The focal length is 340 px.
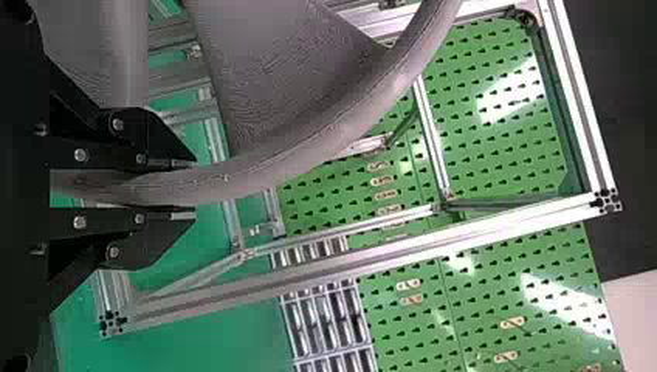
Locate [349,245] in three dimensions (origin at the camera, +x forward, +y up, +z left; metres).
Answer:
(1.096, -0.185, -0.063)

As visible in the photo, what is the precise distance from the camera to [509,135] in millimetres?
1121

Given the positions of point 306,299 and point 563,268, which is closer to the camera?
point 306,299

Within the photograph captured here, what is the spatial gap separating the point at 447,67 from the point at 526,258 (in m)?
0.691

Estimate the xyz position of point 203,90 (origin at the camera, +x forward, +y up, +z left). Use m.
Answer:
(0.679, 0.201, 0.257)

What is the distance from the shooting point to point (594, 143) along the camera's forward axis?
27.3cm

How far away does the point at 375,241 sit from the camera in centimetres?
110.2

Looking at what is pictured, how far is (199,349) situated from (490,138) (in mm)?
1061

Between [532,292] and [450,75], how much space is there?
2.537 ft

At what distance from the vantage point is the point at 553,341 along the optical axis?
1.084 m

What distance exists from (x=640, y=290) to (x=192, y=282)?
151.7cm

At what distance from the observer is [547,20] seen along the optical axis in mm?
294

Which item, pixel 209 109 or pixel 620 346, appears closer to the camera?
pixel 209 109

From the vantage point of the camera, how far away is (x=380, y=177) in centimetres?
111.3

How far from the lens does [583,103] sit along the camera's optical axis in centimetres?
27.8

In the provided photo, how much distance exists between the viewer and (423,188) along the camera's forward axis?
1111 mm

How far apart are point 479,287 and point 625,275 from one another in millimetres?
554

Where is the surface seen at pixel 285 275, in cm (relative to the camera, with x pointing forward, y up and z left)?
(27.3, -7.0, 3.6)

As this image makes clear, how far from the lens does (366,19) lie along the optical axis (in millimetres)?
309

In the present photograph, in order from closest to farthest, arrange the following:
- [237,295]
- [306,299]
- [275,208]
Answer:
[237,295], [306,299], [275,208]

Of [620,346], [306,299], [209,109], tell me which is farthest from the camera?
[620,346]

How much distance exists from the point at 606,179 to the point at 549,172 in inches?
38.70
